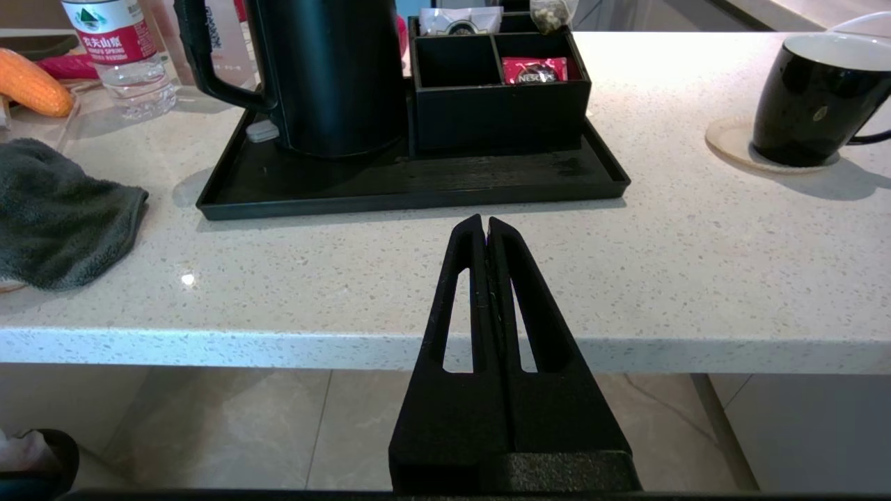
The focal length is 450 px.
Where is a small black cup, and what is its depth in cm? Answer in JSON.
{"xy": [808, 98], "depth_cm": 37.6}
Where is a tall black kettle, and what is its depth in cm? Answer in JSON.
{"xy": [326, 76], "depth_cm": 38.4}
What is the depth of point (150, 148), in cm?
45.6
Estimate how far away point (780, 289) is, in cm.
31.4
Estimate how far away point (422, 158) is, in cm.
42.8
